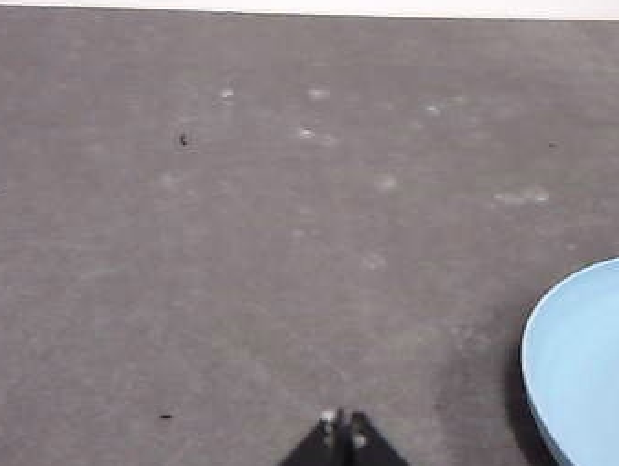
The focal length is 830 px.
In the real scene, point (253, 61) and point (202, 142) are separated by 0.158 meters, point to point.
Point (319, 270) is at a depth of 0.389 meters.
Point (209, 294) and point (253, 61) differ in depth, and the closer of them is point (209, 294).
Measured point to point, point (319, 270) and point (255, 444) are 0.119 meters apart.
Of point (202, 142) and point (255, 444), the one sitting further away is point (202, 142).
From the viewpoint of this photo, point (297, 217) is 0.434 meters away.
